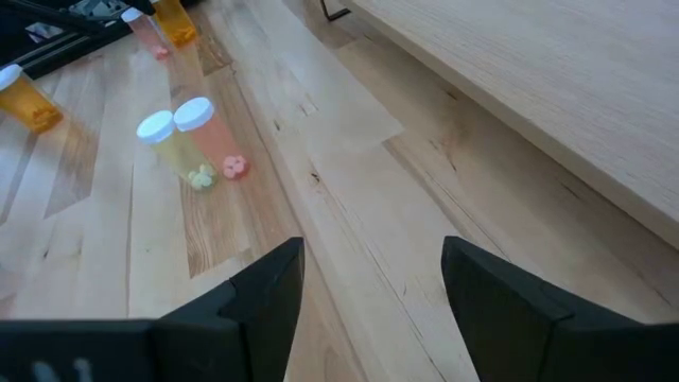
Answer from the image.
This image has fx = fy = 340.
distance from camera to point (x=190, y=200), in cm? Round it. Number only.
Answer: 27
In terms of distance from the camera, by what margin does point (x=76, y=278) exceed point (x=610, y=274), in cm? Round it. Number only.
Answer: 10
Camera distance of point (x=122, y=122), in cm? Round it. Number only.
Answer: 39
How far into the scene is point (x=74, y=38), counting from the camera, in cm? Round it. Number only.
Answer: 57
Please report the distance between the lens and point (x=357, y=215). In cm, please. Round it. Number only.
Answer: 22
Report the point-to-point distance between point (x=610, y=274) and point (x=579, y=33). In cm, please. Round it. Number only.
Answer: 13
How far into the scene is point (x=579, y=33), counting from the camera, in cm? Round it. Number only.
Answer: 19
